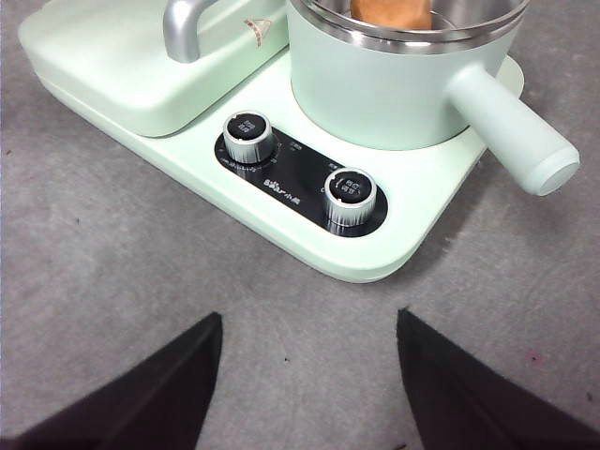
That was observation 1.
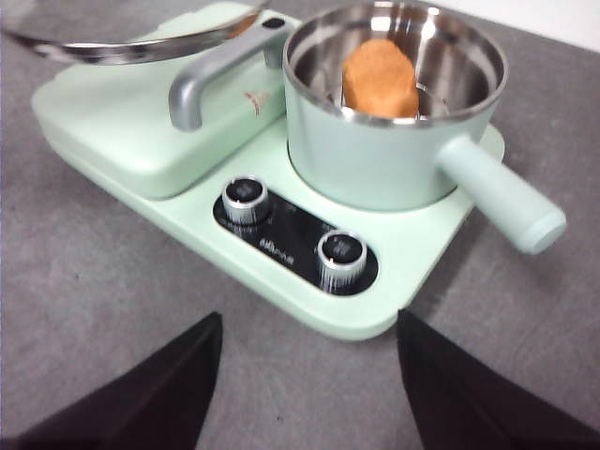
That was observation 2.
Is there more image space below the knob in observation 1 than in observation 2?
Yes.

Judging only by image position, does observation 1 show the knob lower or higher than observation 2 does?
Higher.

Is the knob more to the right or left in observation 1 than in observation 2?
Left.

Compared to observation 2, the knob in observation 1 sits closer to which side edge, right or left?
Left.

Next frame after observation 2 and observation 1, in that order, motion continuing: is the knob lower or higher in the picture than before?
Higher.

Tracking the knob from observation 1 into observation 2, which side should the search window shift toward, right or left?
Right.

